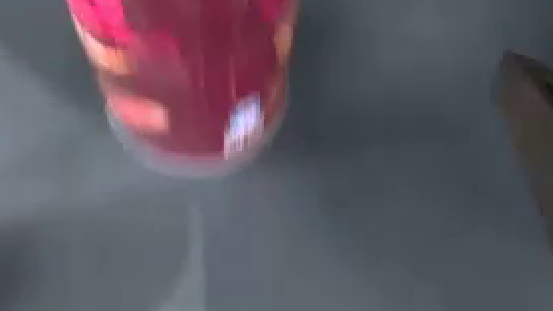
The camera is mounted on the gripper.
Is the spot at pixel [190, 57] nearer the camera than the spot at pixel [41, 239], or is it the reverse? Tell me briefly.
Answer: Going with the spot at pixel [190, 57].
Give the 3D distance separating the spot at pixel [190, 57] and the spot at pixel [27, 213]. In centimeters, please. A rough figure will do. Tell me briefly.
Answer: Just about 11 cm.
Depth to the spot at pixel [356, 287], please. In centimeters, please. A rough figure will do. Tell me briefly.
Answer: The camera is 23 cm from the spot at pixel [356, 287].
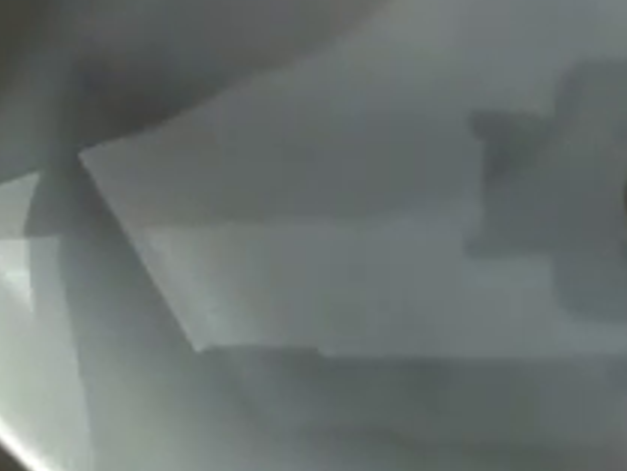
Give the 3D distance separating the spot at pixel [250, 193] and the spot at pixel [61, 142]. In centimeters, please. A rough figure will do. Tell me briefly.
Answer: Just about 3 cm.
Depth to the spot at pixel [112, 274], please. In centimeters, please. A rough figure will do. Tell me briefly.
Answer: The camera is 16 cm from the spot at pixel [112, 274].
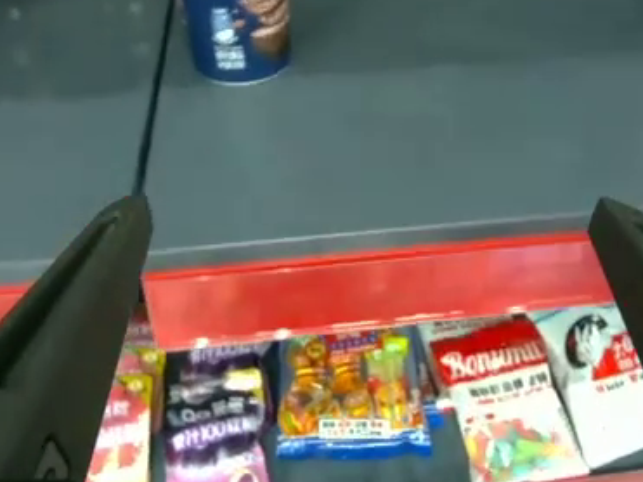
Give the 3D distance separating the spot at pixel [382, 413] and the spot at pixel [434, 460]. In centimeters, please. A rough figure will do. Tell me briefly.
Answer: Just about 7 cm.
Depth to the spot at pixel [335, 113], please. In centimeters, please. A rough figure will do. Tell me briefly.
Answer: The camera is 33 cm from the spot at pixel [335, 113].
